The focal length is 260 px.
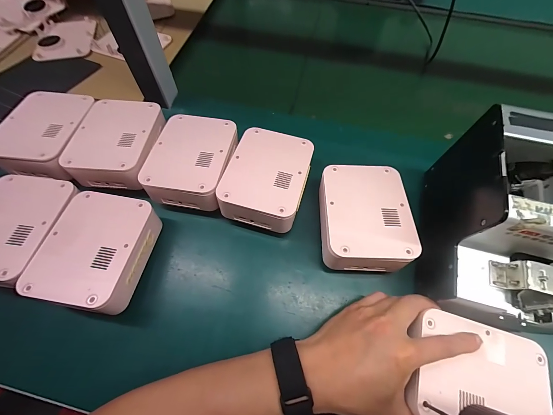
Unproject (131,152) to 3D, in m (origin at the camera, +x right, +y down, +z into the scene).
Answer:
(-0.184, -0.070, 0.337)

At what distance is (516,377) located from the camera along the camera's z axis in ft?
0.809

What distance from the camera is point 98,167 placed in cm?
32.1

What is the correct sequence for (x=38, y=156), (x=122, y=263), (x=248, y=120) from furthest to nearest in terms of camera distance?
(x=248, y=120) > (x=38, y=156) > (x=122, y=263)

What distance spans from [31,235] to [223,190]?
0.214 m

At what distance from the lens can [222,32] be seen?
0.601 meters

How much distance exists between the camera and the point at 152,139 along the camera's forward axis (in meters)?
0.356

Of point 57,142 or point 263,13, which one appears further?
point 263,13

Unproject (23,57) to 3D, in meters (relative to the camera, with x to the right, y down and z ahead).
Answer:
(-0.459, -0.271, 0.480)

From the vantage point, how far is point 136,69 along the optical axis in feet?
1.250

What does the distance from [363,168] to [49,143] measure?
39.8 cm

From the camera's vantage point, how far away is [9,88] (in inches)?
17.22

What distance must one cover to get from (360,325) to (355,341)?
0.016 m

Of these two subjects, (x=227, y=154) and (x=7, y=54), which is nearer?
(x=227, y=154)

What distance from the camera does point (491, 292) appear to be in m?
0.249

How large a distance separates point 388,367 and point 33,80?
2.112ft

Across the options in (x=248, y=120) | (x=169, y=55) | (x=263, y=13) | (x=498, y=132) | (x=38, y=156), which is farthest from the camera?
(x=263, y=13)

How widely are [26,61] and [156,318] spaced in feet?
1.702

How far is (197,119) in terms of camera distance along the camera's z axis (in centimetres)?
37.1

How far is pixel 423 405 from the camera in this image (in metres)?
0.228

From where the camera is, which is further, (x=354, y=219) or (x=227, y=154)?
(x=227, y=154)

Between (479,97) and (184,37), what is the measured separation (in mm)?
565

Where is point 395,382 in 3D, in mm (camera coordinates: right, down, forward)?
(97, 144, 217)
